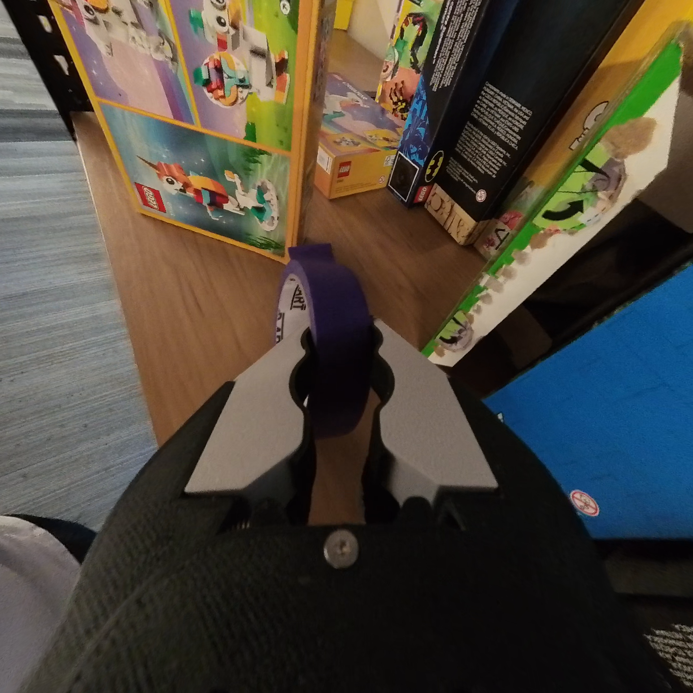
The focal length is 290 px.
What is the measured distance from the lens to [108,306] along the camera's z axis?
4.867 ft

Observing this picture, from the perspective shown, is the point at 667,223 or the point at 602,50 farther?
the point at 602,50

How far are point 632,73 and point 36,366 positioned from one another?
6.189 feet

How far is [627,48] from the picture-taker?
191mm

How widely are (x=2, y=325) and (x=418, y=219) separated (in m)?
1.919

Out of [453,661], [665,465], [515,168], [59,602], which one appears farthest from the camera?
[59,602]

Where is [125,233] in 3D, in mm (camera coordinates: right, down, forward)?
(-182, -93, 239)

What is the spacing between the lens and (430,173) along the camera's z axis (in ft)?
1.045

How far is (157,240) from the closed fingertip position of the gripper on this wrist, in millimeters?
194

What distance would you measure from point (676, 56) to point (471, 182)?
0.223 m

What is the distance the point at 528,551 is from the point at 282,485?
5.1cm

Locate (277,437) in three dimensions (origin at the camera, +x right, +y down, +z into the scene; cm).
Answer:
(-1.8, 2.3, 7.5)

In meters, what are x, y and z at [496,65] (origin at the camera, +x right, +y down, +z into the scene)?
(0.125, -0.234, 0.242)

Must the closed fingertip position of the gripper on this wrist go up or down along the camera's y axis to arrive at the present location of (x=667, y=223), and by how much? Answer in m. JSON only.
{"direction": "up", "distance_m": 0.049}

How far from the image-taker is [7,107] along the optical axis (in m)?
2.145

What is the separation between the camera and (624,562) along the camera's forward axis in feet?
0.388

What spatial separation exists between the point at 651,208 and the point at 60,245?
232.8 centimetres

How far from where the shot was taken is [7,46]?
258.5 cm

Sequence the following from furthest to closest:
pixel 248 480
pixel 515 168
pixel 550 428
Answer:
1. pixel 515 168
2. pixel 550 428
3. pixel 248 480

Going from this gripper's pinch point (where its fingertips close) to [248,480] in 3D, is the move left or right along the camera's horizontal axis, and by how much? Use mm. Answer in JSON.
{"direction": "left", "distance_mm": 20}

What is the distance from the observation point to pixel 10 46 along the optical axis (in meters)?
2.600

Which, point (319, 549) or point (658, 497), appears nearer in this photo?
point (319, 549)

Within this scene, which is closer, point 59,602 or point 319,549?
point 319,549

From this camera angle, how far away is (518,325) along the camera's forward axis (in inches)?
9.05

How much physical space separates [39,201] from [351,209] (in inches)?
96.12

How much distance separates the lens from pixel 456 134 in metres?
0.290

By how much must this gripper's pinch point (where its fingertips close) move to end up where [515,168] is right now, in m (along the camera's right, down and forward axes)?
(0.151, -0.144, 0.104)
